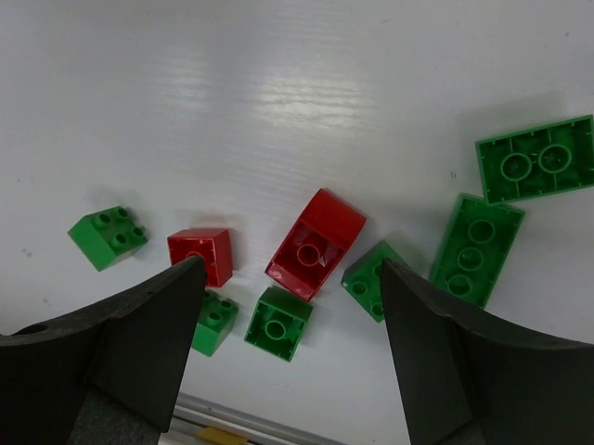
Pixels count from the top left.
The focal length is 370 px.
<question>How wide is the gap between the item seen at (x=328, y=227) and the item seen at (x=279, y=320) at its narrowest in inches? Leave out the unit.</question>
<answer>0.4</answer>
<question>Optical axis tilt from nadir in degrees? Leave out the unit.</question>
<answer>21</answer>
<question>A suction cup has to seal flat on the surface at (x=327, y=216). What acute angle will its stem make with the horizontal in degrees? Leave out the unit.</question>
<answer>46</answer>
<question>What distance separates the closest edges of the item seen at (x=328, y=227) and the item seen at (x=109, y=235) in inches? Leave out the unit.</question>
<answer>3.5</answer>
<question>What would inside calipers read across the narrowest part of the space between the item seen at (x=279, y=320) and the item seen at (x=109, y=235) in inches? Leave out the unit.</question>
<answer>3.4</answer>
